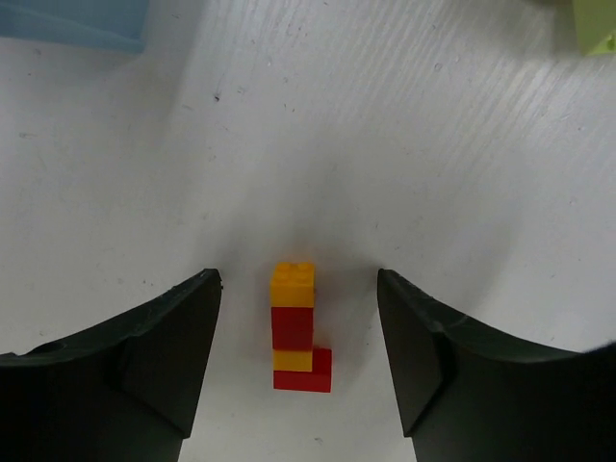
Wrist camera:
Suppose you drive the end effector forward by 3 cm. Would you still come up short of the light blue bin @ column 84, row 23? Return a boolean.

False

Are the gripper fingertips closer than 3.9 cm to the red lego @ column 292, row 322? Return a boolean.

True

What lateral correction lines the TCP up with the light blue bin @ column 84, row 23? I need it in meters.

Just about 0.051 m to the left.

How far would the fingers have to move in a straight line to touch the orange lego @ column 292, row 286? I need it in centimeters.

The fingertips are 1.4 cm from the orange lego @ column 292, row 286.

